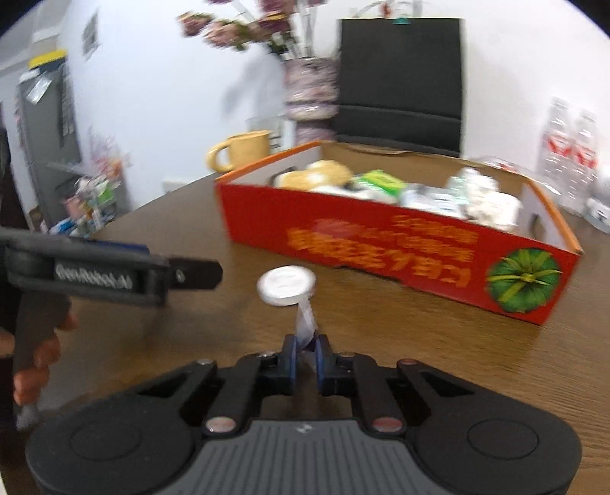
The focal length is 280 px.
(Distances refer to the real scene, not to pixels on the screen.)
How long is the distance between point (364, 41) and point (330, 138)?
0.812 ft

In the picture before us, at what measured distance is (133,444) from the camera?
0.139 ft

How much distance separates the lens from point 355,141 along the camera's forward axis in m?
0.525

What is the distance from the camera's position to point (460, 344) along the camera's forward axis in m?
0.175

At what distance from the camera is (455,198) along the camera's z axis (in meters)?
0.277

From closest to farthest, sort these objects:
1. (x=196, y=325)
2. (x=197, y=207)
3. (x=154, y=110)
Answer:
1. (x=196, y=325)
2. (x=197, y=207)
3. (x=154, y=110)

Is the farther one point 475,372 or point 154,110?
point 154,110

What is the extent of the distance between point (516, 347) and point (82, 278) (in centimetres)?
26.9

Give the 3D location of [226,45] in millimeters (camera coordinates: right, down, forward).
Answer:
(-167, -483, 432)

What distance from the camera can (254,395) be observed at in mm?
73

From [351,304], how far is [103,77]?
6.588 feet

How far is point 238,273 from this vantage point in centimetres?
26.0

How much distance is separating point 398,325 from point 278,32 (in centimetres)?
58.1

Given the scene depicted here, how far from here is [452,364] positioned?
162mm

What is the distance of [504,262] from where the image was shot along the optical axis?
166 millimetres

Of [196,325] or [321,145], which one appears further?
[321,145]

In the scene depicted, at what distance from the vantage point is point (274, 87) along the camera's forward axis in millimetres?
672

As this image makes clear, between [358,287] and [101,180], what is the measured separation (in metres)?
1.752

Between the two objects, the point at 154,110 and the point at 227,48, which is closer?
the point at 227,48

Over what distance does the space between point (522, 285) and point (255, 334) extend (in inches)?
7.97

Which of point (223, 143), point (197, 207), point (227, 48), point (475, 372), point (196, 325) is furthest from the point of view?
point (227, 48)

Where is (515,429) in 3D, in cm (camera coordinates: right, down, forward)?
(4.8, 3.5, 4.4)

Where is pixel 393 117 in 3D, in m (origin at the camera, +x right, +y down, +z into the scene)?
(0.166, -0.300, 0.460)
